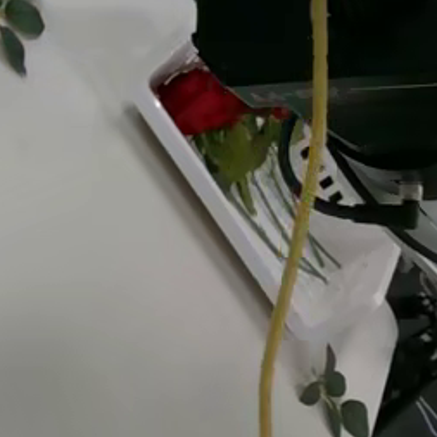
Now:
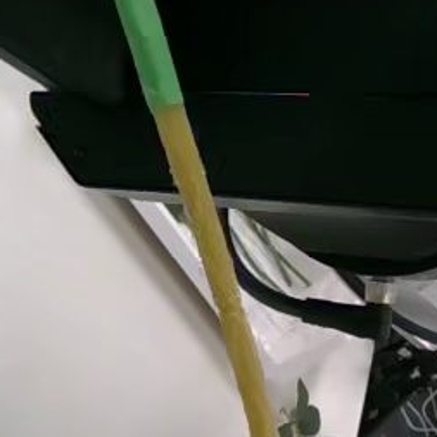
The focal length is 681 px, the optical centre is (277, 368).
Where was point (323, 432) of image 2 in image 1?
[348, 395]
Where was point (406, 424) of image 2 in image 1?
[429, 430]
